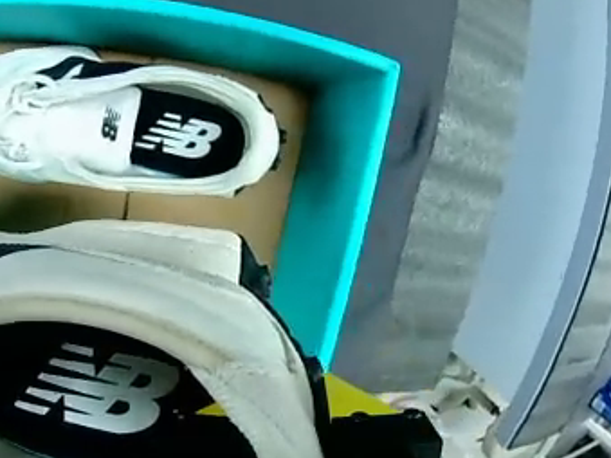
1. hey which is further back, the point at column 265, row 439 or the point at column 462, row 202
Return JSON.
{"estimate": "point at column 462, row 202"}
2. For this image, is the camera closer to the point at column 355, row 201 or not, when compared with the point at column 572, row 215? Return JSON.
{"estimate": true}
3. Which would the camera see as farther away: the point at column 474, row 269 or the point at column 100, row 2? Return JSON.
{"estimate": "point at column 474, row 269"}
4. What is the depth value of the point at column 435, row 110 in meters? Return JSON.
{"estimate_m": 0.368}
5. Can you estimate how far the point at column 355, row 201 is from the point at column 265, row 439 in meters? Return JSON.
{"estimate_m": 0.169}
